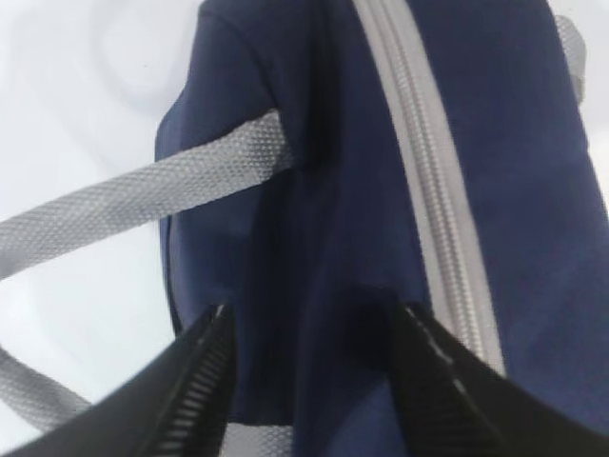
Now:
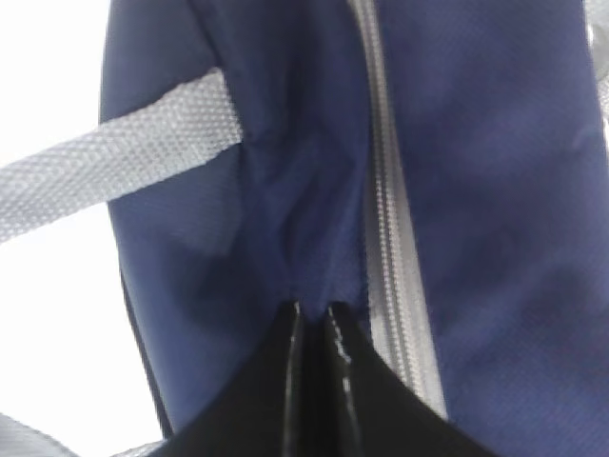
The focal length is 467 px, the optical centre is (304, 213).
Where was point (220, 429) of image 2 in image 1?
on the gripper
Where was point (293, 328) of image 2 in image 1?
on the gripper
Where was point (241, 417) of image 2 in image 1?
on the gripper
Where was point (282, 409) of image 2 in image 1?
on the gripper
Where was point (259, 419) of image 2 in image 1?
on the gripper
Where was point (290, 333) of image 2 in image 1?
on the gripper
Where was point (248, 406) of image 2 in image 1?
on the gripper
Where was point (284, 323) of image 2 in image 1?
on the gripper
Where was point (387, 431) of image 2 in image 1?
on the gripper
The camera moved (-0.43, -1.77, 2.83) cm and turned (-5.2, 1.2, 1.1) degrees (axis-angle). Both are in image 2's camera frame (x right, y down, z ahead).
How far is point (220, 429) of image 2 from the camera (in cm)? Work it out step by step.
In image 1: it moves with the camera, so can't triangulate
Depth ≈ 6.6 cm
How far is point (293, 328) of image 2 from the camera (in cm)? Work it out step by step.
In image 1: it moves with the camera, so can't triangulate
Depth ≈ 10.0 cm
